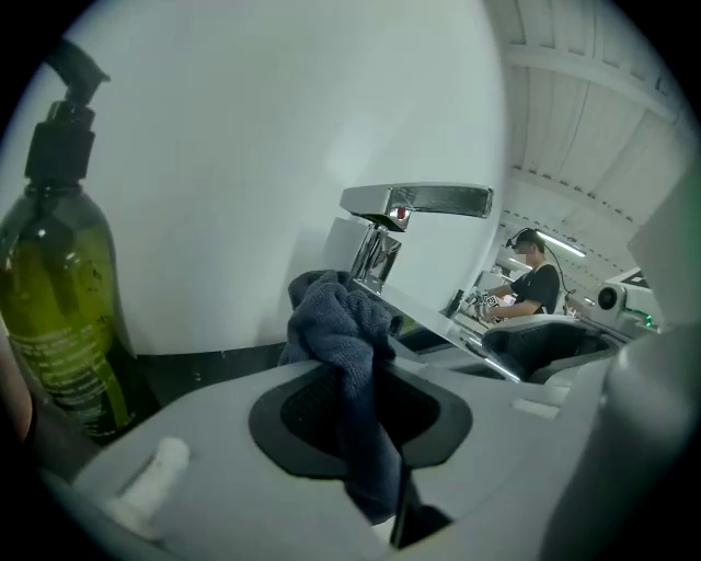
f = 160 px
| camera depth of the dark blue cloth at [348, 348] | 9 cm |
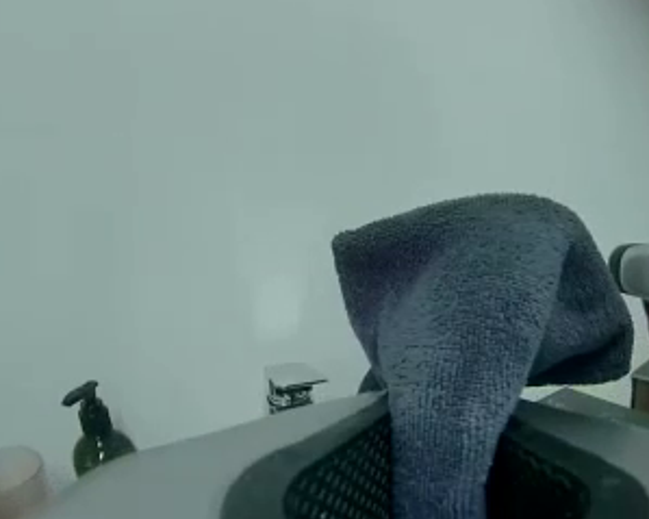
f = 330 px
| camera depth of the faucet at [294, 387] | 28 cm |
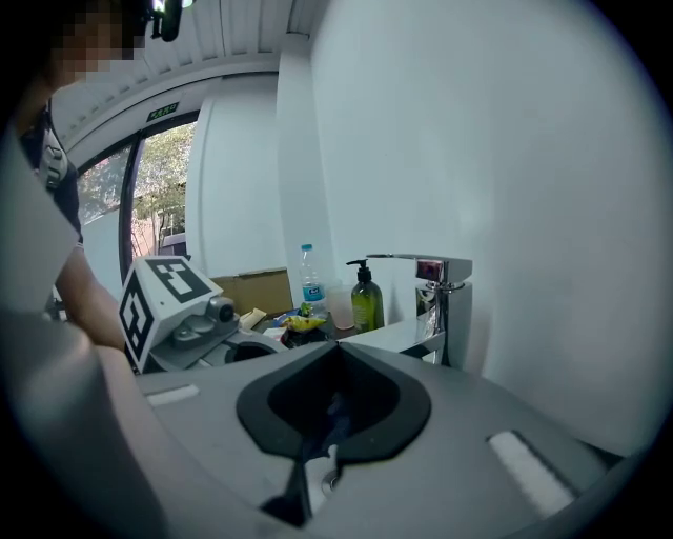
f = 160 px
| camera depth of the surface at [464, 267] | 12 cm |
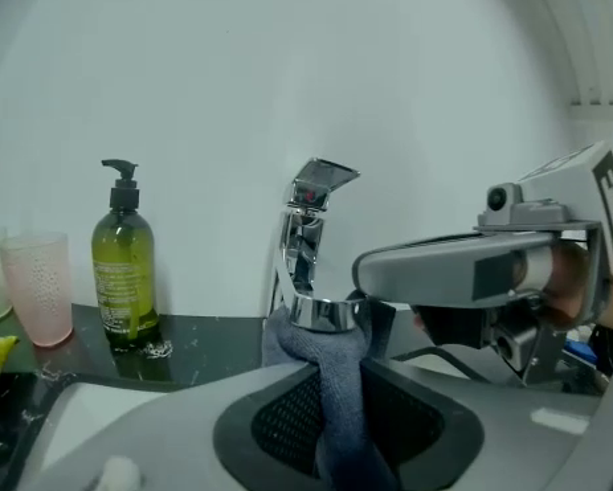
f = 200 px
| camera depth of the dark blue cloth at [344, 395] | 8 cm |
